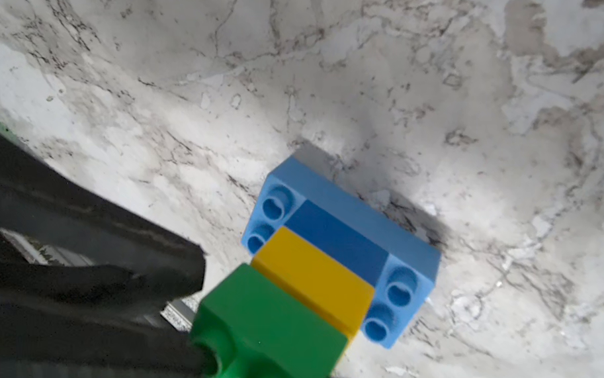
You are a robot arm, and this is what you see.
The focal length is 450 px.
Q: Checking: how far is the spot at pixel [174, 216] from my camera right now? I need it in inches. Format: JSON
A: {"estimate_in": 8.0}
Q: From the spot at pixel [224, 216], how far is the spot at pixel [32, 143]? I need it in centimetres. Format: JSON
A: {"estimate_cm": 12.0}
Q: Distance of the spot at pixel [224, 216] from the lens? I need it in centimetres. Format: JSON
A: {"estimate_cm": 19.3}
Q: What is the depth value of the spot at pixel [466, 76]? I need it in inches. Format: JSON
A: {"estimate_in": 5.4}
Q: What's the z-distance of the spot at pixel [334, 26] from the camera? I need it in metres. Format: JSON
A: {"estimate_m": 0.147}
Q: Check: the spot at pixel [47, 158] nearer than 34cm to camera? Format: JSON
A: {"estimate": true}
